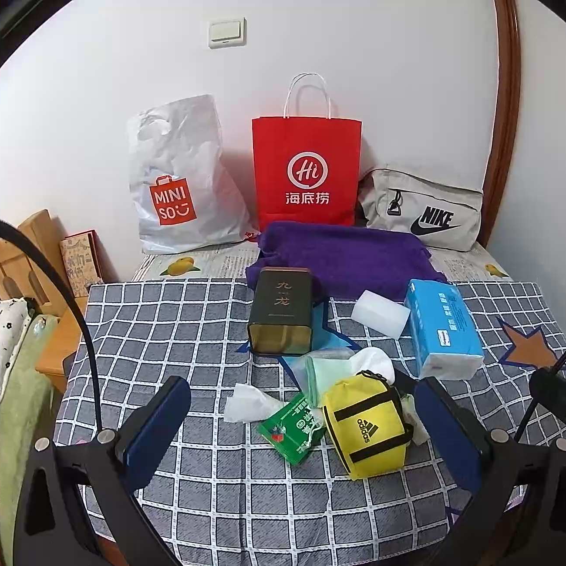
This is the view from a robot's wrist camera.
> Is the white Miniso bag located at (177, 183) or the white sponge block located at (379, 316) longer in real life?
the white Miniso bag
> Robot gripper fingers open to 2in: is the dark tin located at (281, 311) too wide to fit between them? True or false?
true
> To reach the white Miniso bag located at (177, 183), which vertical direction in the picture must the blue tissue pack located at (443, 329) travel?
up
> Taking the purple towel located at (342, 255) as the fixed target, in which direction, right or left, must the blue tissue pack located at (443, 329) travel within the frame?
left
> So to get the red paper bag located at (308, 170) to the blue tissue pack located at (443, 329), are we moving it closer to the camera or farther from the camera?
closer
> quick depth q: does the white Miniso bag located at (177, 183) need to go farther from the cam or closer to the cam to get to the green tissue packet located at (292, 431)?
closer
